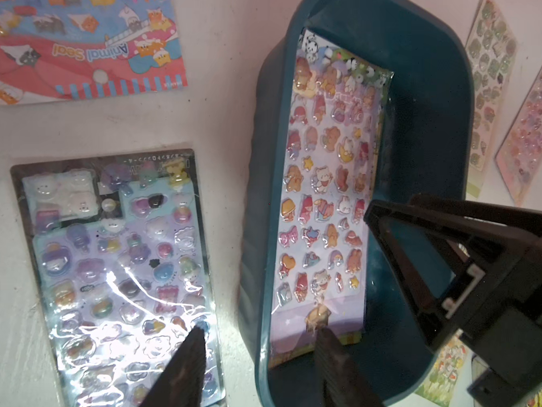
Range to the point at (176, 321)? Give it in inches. Roughly 7 in
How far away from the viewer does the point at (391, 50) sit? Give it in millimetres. Roughly 204 mm
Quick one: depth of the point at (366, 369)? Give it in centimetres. Roughly 22 cm
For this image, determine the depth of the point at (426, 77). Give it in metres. Roughly 0.22 m
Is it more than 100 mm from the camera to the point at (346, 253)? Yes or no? Yes
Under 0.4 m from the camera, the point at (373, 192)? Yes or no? Yes
